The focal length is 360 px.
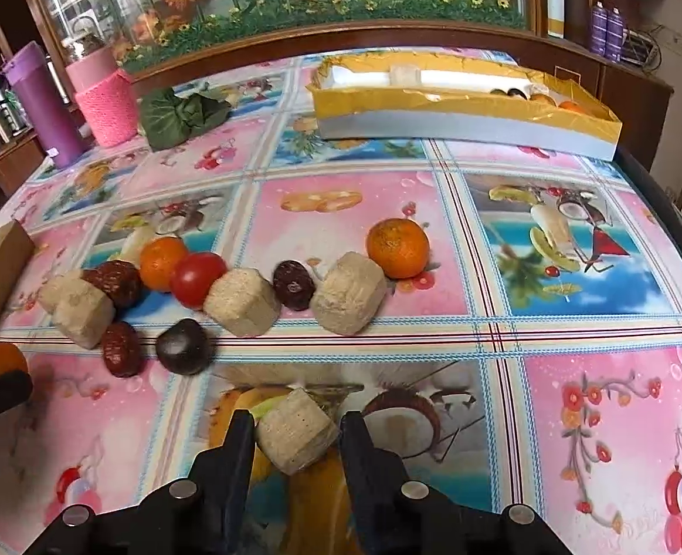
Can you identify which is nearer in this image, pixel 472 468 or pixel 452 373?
pixel 472 468

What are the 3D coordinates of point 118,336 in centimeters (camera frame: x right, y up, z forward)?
(-11.1, -2.7, 15.4)

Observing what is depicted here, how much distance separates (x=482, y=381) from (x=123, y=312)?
19.9 centimetres

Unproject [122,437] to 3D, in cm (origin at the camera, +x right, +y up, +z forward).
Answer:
(-10.1, -7.2, 13.3)

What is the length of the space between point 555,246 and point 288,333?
0.166 metres

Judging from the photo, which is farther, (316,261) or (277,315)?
(316,261)

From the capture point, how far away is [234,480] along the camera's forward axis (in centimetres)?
7.5

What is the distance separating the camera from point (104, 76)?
13.60 inches

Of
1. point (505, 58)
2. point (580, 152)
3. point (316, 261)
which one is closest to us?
point (316, 261)

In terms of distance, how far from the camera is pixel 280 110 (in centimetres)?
37.4

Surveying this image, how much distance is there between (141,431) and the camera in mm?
135

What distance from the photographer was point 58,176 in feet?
1.312

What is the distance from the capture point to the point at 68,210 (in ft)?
0.989

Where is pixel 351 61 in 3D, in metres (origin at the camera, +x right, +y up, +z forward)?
(0.022, 0.270, 0.394)

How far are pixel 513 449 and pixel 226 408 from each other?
0.401 feet

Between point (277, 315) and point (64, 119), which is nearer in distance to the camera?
point (277, 315)

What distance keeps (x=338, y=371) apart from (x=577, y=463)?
0.371 ft

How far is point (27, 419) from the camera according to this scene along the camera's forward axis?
5.46 inches

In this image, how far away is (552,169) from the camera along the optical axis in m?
0.251

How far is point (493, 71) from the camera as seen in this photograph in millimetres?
378

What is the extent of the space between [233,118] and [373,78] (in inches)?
6.95

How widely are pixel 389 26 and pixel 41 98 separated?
40.56 inches

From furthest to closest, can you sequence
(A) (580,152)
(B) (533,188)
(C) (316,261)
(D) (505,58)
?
(D) (505,58) → (A) (580,152) → (B) (533,188) → (C) (316,261)
